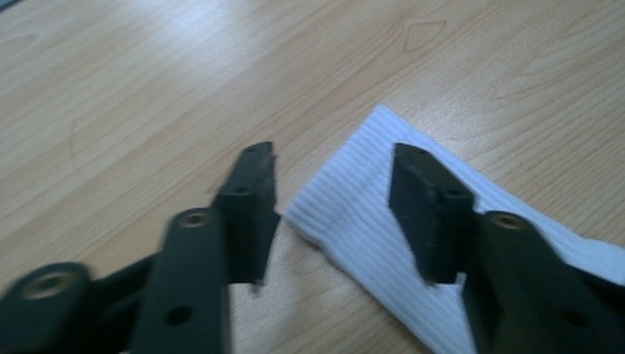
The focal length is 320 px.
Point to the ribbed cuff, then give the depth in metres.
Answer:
[354,221], 0.135 metres

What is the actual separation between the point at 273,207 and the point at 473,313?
0.062 m

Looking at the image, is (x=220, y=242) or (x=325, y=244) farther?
(x=325, y=244)

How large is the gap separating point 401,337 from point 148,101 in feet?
0.558

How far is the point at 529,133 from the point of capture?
147mm

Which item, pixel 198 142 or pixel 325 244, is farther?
pixel 198 142

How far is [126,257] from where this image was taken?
0.466ft

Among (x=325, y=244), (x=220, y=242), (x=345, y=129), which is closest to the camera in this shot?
(x=220, y=242)

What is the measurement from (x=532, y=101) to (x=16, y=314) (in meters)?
0.194

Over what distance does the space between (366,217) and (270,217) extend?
52mm

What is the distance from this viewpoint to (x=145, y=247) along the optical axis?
143 mm

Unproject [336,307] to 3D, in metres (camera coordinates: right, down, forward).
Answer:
(0.010, 0.051, 0.126)

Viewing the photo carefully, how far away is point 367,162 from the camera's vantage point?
135 mm

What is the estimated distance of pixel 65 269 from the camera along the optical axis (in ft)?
0.201

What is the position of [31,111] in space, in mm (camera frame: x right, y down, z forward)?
(-160, -37, 180)

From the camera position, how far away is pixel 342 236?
13.3 centimetres

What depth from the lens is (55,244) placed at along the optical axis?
0.148m

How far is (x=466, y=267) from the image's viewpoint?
78 millimetres
